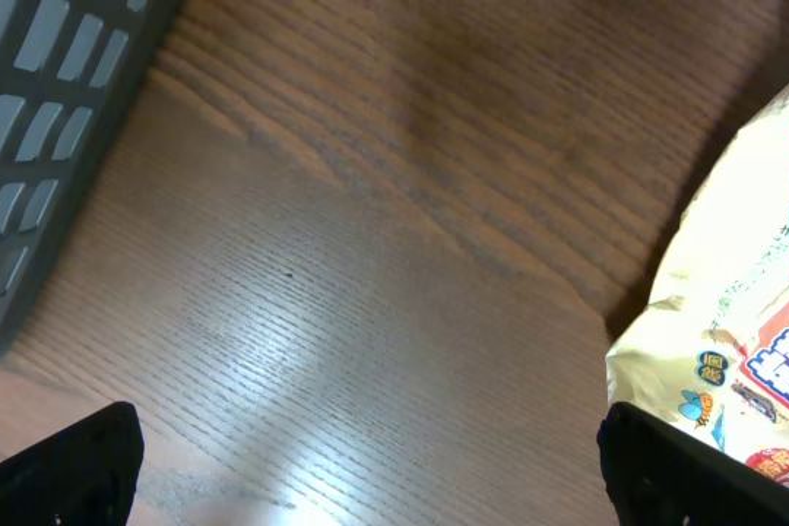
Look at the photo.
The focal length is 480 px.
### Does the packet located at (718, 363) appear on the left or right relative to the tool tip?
It's right for the packet located at (718, 363).

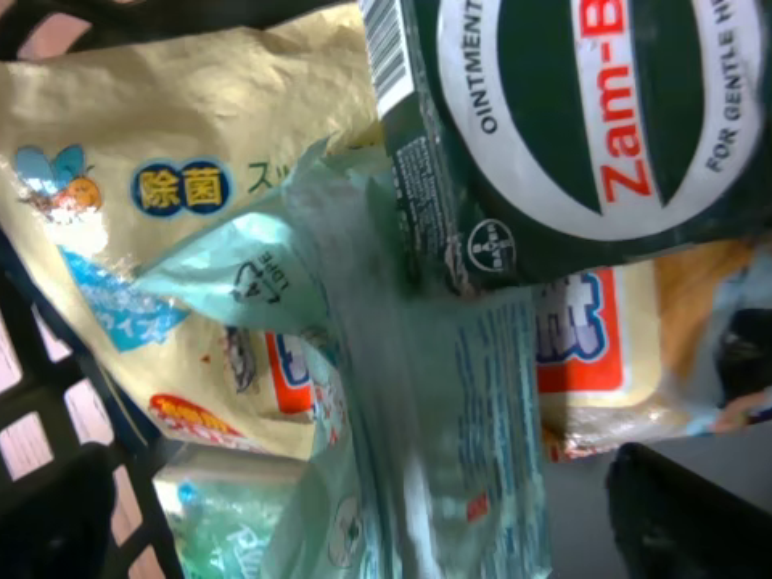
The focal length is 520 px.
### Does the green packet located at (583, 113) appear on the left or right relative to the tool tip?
It's right for the green packet located at (583, 113).

